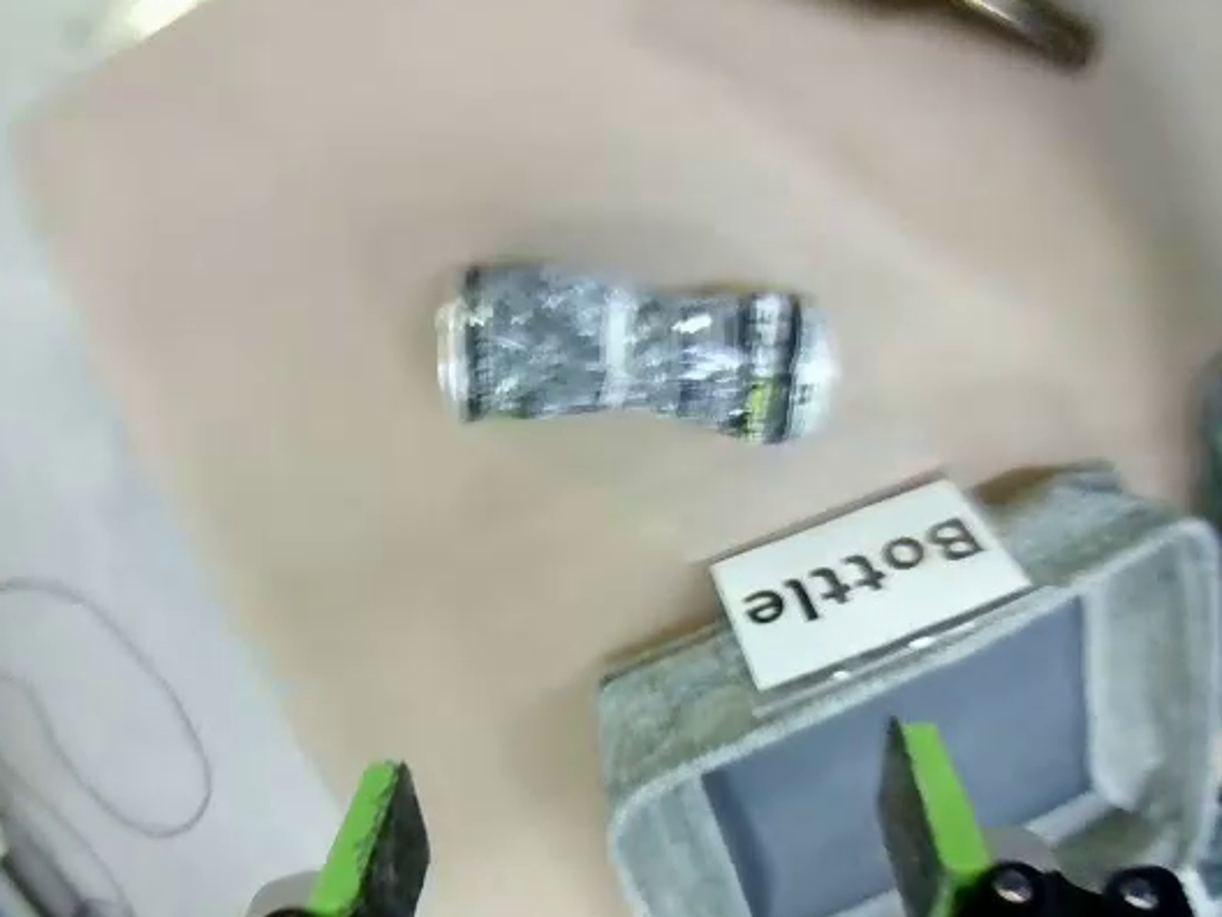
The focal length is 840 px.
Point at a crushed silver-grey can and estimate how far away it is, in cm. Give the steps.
Location: (542, 339)
Endpoints: (441, 337), (833, 368)
Apparent span = √((833 − 441)² + (368 − 337)²) = 393 px
Physical span ≈ 13.3 cm
Depth = focal length × physical span / apparent span = 840 × 13.3 / 393 = 28.4 cm
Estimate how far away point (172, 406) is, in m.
0.334
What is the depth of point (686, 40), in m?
0.280
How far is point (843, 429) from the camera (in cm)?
32.5
